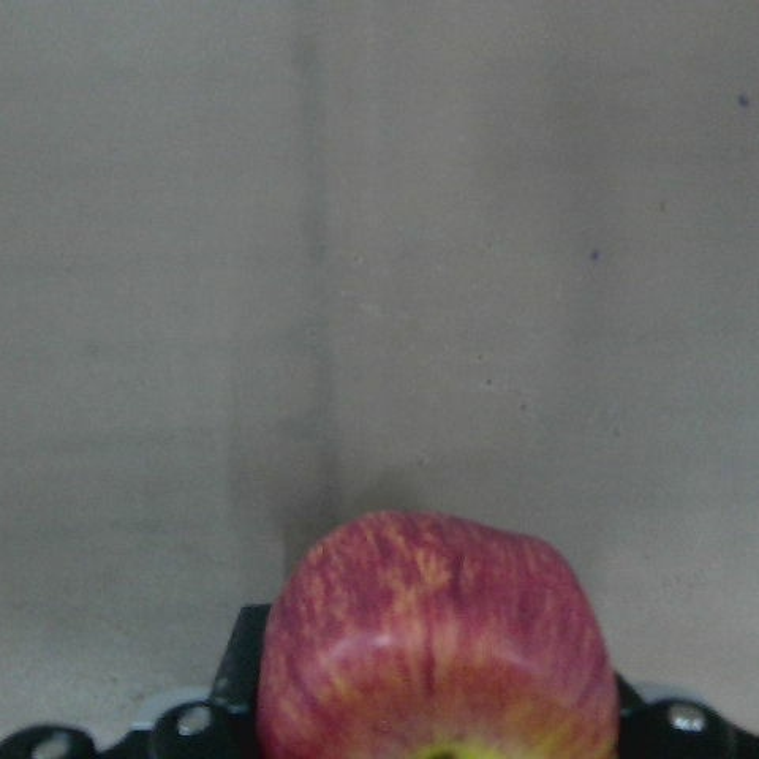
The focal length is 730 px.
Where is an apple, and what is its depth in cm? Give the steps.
Pixel: (430, 636)
Edges: (266, 635), (601, 635)
Span in pixels = 601 - 266 = 335 px
Actual span ~ 5.5 cm
Depth = focal length * actual span / span in pixels = 730 * 5.5 / 335 = 12.0 cm
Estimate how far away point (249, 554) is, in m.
0.161
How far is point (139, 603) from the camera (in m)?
0.161
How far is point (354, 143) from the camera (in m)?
0.157
